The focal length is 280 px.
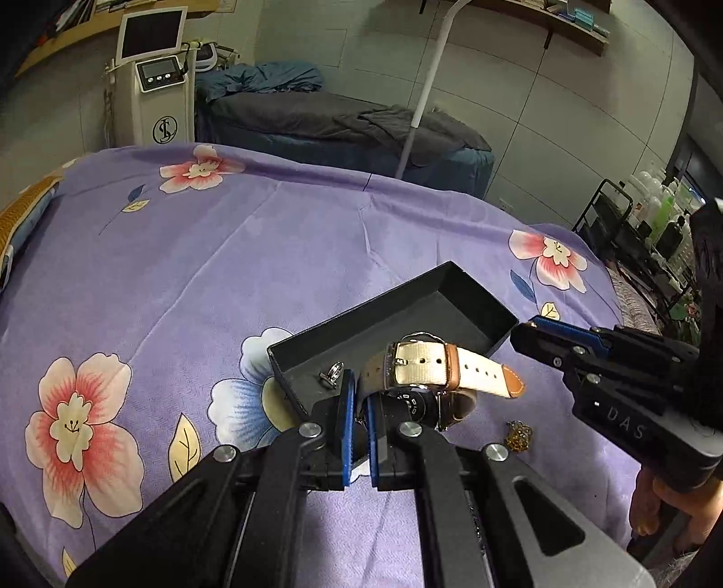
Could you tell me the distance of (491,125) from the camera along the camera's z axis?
101.8 centimetres

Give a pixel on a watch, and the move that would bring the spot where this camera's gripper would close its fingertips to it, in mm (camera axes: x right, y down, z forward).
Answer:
[434, 367], offset (25, -14, -41)

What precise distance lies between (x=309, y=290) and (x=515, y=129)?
4.307 ft

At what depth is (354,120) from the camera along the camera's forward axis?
729 mm

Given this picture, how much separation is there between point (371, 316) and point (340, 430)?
0.160 meters

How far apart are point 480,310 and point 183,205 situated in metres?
0.416

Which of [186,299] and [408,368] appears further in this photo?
[186,299]

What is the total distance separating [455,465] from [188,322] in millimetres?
242

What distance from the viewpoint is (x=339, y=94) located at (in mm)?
1399

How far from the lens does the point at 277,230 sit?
324 millimetres

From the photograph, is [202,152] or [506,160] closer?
[202,152]

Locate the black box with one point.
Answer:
[288,380]

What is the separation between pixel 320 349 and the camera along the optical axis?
22.0 centimetres

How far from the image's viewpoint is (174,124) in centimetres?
84.8

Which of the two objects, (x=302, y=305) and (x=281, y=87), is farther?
(x=281, y=87)

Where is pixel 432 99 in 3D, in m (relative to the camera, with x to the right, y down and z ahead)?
(0.372, -1.073, 1.121)

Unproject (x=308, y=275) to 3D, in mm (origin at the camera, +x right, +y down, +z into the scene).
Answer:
(-55, -31, 284)

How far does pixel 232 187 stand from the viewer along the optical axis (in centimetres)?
37.6

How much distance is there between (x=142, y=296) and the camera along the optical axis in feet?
0.717
